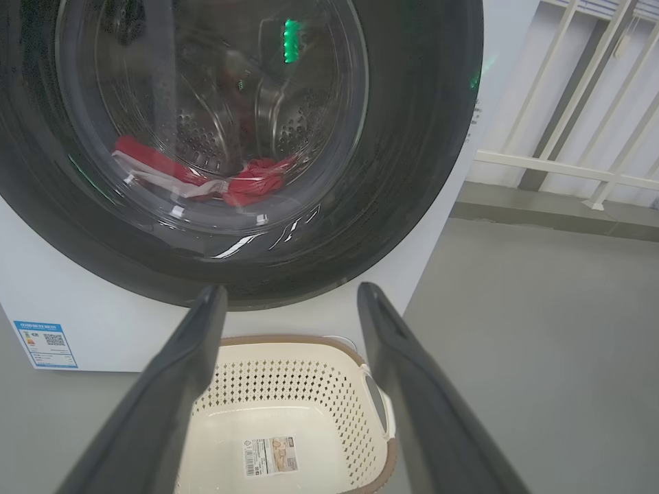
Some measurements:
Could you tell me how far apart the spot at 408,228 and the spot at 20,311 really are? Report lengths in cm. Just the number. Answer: 51.7
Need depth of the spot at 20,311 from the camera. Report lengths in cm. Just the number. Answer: 40.3
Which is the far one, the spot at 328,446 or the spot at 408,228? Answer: spot at 328,446
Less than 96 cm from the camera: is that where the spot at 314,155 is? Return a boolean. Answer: true
